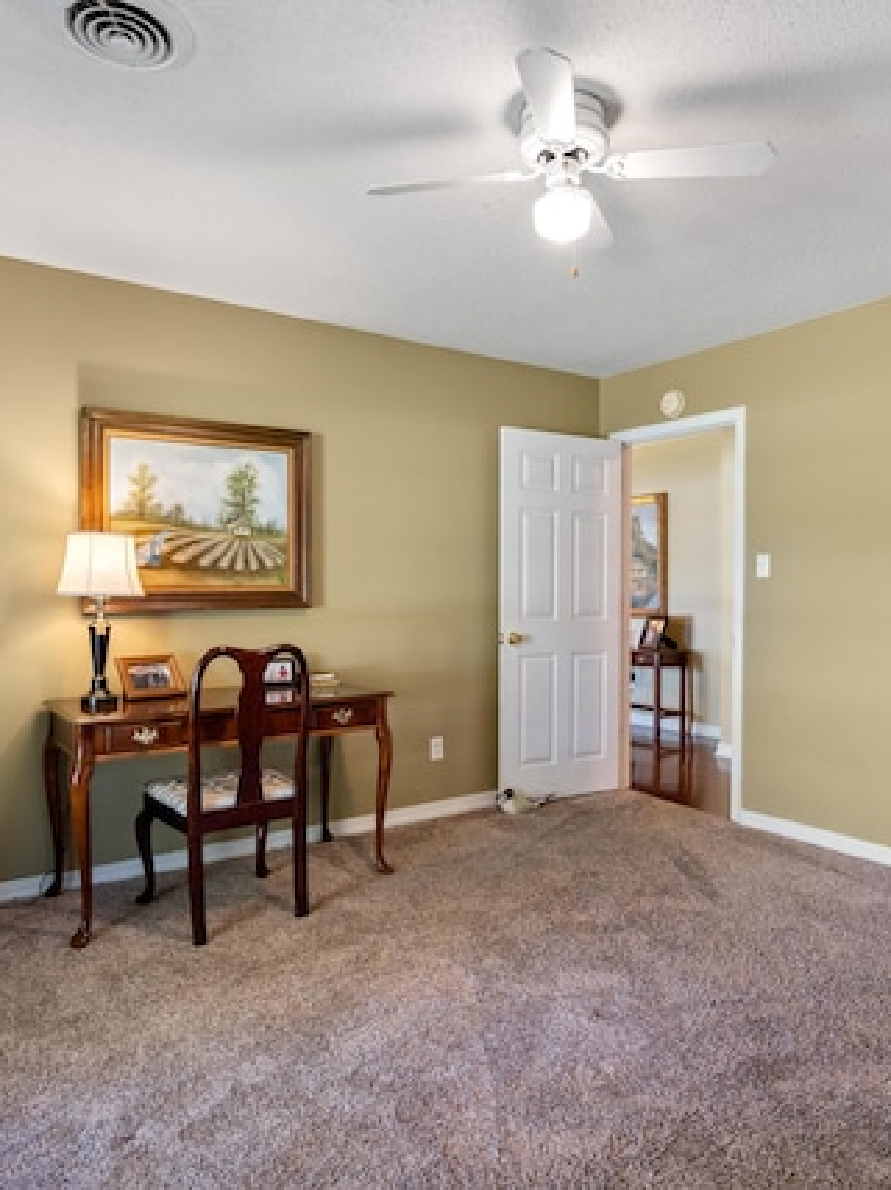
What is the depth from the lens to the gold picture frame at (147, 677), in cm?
309.4
